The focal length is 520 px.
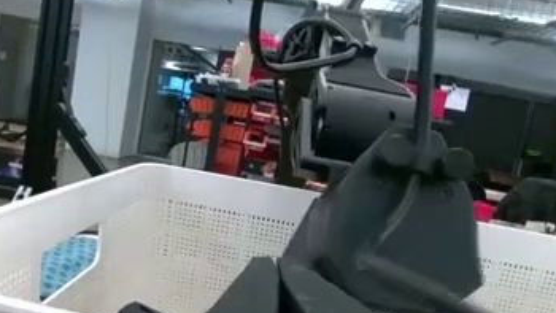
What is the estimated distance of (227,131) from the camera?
250.2 centimetres

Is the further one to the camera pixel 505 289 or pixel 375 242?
pixel 505 289

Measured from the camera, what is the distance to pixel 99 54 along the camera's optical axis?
16.542 feet

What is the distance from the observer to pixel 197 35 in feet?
16.840

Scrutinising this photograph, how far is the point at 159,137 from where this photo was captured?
5136 mm

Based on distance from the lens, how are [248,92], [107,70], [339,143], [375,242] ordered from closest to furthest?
[375,242], [339,143], [248,92], [107,70]

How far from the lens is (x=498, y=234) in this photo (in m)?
0.390

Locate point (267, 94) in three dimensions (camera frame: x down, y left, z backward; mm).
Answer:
(-274, 55, -2332)

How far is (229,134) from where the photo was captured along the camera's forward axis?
2.492 m

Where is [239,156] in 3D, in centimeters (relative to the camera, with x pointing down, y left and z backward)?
(0.2, 19.3, -244.3)

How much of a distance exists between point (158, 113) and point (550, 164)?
3465mm

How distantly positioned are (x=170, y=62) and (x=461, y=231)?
201.30 inches

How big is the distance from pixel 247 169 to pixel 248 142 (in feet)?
0.414

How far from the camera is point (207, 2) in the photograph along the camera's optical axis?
5131mm

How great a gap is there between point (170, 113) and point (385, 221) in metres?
5.059

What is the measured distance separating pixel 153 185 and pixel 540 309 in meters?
0.297

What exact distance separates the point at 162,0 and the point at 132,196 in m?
5.137

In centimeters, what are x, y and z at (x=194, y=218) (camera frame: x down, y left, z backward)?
(4.9, 6.6, -39.5)

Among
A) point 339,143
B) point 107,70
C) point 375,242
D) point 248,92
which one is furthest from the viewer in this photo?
point 107,70

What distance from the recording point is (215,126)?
8.255ft

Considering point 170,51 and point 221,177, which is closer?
point 221,177

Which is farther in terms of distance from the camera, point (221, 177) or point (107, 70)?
point (107, 70)

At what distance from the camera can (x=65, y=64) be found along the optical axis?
71.6cm
